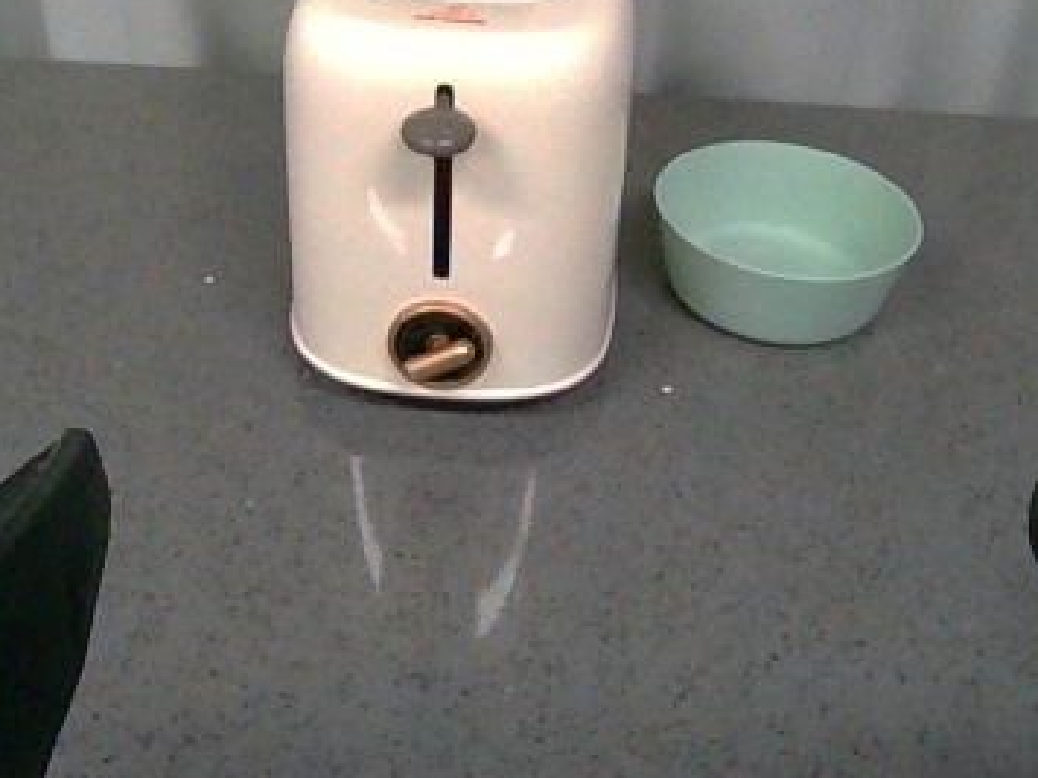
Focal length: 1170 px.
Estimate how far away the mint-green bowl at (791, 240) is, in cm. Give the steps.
True size ≈ 11.6 cm
Edge pixels: (657, 201), (895, 280)
Size in the image = √((895 - 657)² + (280 - 201)²) = 251 px
Distance = focal length × true size / size in the image = 1170 × 11.6 / 251 = 54.1 cm
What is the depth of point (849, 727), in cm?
35.1
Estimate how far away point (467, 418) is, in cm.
47.0
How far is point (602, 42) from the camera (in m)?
0.40
